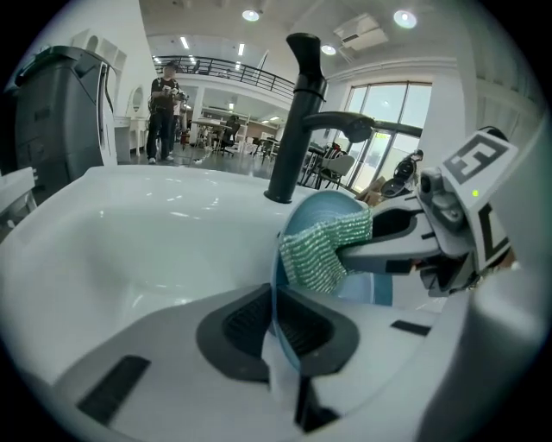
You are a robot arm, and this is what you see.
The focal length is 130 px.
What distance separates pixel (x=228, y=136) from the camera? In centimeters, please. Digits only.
306.5
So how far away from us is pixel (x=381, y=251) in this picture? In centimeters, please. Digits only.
9.1
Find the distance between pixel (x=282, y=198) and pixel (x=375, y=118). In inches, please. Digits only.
211.0
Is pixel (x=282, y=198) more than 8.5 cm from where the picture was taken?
Yes.
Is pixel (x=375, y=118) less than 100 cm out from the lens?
No.
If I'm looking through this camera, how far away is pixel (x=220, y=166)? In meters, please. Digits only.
2.189
